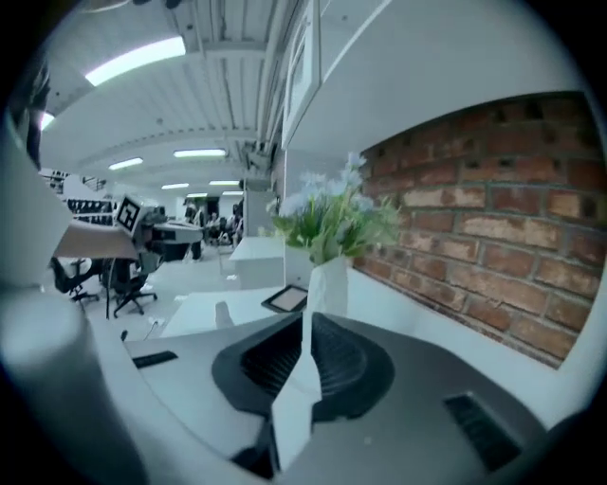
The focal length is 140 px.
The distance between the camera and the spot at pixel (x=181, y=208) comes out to 3.60 meters.
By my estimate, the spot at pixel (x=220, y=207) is 3.88 meters from the camera.
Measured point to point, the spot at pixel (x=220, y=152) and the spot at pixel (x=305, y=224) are 3.61 meters apart.
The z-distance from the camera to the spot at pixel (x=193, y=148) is 2.53 meters.
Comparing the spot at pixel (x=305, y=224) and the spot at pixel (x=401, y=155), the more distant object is the spot at pixel (x=401, y=155).
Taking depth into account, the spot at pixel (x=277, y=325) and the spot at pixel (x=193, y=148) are 4.29 meters apart.
